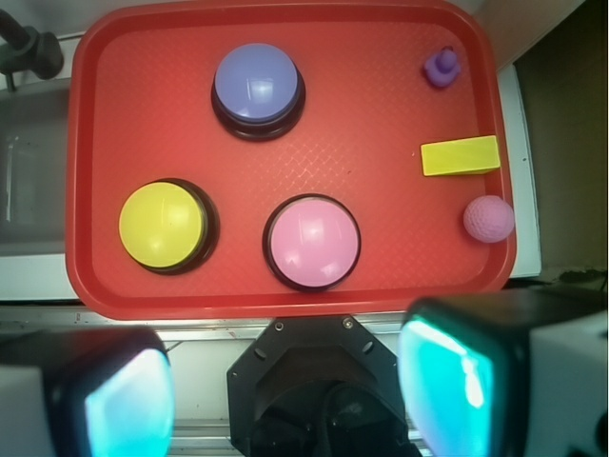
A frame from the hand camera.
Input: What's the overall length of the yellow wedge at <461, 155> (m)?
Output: Looks like 0.069 m.
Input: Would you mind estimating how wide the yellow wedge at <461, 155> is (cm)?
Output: It measures about 3.2 cm.
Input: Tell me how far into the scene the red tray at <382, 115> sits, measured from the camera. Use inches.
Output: Estimated at 12.0 in.
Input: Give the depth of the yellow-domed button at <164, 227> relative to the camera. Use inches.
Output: 10.1 in from the camera.
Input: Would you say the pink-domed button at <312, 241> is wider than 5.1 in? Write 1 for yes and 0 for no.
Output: 0
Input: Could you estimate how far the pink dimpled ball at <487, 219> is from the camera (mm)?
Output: The pink dimpled ball at <487, 219> sits about 270 mm away.
